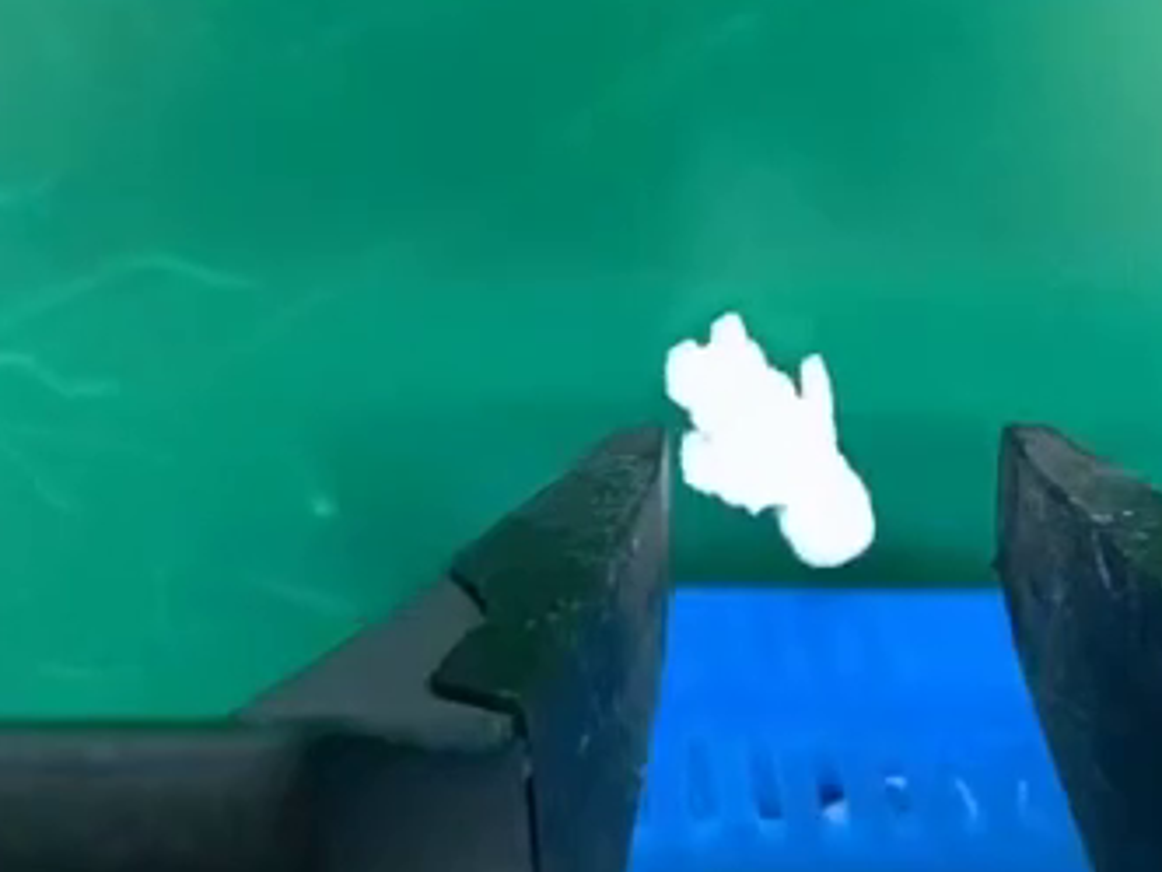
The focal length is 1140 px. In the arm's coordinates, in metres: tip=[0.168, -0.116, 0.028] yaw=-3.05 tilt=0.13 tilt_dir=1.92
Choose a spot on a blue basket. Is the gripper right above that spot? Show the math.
Blue basket: pixel (855, 807)
Spot straight below the gripper: (828, 302)
Gap right in the picture ≈ 0.001 m
Gap up in the picture ≈ -0.037 m
Picture right, in the arm's axes = (cos(yaw), sin(yaw)) = (cos(-3.05), sin(-3.05)) = (-0.996, -0.091)
Picture up, in the arm's axes = (-sin(yaw), cos(yaw)) = (0.091, -0.996)
Move = gap right × picture right + gap up × picture up = 0.001 × (-0.996, -0.091) + (-0.037) × (0.091, -0.996) = (-0.004, 0.037) m
Target = tip + move = (0.168, -0.116) + (-0.004, 0.037) = (0.164, -0.079) m
Distance to move = √((-0.004)² + 0.037²) = 0.037 m
Lined up (within 0.02 m)? 0.037 ≥ 0.02, so no
